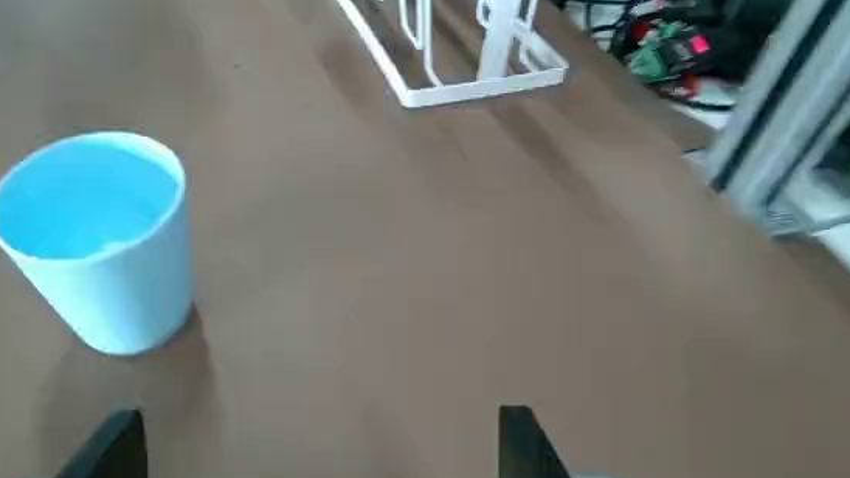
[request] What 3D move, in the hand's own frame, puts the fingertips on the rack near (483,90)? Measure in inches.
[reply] The gripper should go 3.8 in right, 4.0 in up and 11.7 in forward.
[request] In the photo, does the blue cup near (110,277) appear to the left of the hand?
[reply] Yes.
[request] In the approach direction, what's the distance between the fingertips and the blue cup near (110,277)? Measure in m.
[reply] 0.086 m ahead.
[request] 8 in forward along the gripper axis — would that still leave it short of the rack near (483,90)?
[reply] Yes.
